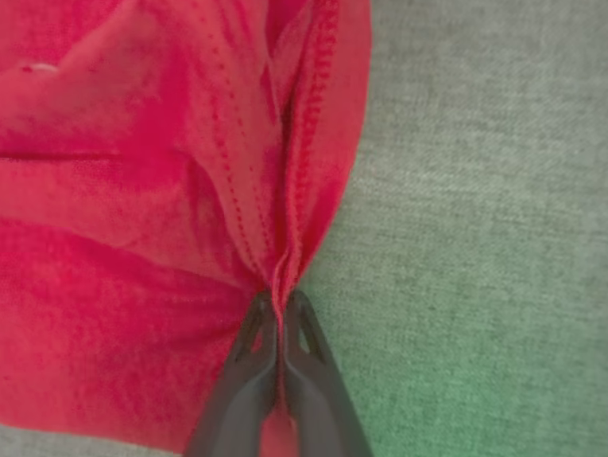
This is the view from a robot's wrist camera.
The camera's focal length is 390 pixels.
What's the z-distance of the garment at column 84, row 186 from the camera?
Estimated at 3.5 in.
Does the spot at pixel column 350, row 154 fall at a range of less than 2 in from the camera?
no
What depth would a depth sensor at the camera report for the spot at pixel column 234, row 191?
Its depth is about 3.3 in.
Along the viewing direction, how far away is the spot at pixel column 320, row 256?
It's 3.6 in away.
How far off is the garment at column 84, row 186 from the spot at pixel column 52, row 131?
It's about 0.6 in.
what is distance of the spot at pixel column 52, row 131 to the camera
3.5 in or so.
